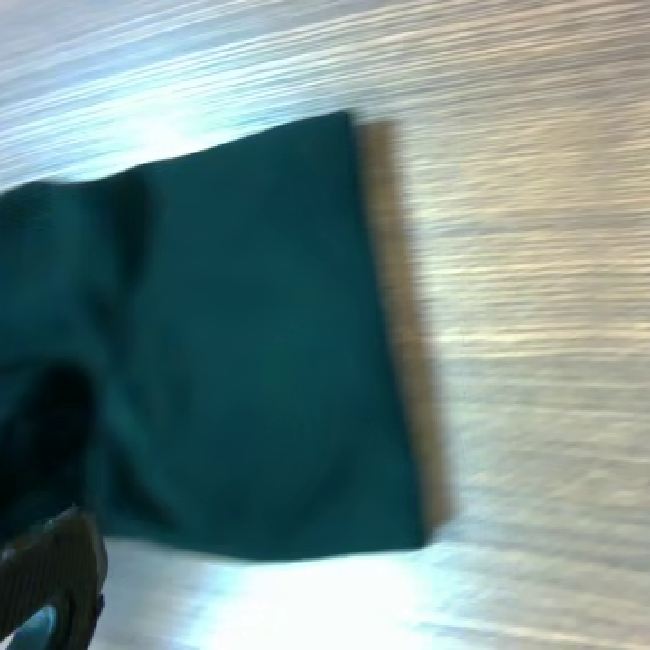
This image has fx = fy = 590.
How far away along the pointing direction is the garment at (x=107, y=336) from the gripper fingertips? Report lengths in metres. 0.202 metres
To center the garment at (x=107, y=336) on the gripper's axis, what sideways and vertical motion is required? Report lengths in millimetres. left: 153 millimetres / down: 62 millimetres
